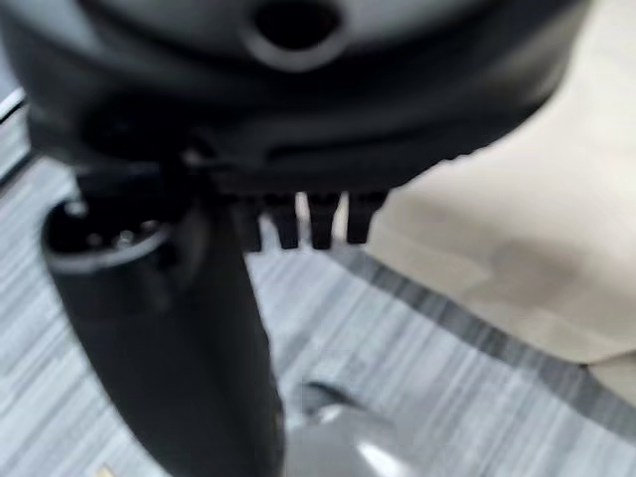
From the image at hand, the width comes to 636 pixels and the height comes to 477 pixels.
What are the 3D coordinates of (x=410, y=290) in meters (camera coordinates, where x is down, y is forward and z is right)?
(0.087, 0.616, 0.193)

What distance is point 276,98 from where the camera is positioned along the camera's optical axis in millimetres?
42

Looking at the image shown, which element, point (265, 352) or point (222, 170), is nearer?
point (222, 170)

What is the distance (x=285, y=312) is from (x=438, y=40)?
623 millimetres

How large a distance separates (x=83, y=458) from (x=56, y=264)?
0.746 meters

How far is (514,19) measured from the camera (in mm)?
41

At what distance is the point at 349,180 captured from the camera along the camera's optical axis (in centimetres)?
6.4

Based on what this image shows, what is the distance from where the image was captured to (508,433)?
0.539 metres

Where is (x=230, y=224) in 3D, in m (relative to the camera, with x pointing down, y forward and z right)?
(-0.005, 0.067, -0.020)

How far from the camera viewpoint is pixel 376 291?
62.5 cm

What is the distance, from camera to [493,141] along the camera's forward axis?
62 mm

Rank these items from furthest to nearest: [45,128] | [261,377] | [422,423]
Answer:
[422,423] → [261,377] → [45,128]

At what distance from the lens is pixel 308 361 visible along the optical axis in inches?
23.48

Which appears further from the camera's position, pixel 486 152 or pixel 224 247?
pixel 486 152

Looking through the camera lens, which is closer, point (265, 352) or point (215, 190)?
point (215, 190)

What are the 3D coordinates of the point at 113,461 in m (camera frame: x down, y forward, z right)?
(0.389, 0.541, -0.371)

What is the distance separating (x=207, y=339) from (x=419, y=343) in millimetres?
594

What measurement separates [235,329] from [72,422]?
0.756m

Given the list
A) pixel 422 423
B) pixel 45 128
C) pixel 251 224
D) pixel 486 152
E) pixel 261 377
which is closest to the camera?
pixel 45 128

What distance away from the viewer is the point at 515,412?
21.56 inches

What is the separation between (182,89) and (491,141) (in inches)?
2.25

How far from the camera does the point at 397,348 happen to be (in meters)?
0.590
